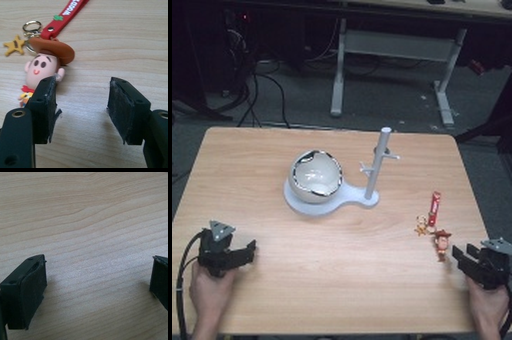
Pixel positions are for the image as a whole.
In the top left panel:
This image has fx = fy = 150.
Could you estimate how far the surface at x=106, y=75 is from the camera?
(1) 0.075 m
(2) 0.142 m
-> (2)
What is the Euclidean distance between the cowboy figure keychain located at x=43, y=68 and the surface at x=106, y=75?
(1) 0.059 m
(2) 0.040 m
-> (1)
Which object, the surface at x=2, y=118 or the yellow star charm located at x=15, y=44, has more distance to the camera?
(1) the surface at x=2, y=118
(2) the yellow star charm located at x=15, y=44
-> (2)
Estimate how far from the lens the cowboy figure keychain located at x=43, y=68 is.
(1) 0.053 m
(2) 0.113 m
(3) 0.240 m
-> (2)
Need depth of the surface at x=64, y=8 from the camera.
(1) 0.111 m
(2) 0.368 m
(3) 0.061 m
(4) 0.202 m
-> (4)
Measured from the camera, is the surface at x=0, y=15 farther than the surface at x=70, y=114?
(1) No
(2) Yes
-> (2)
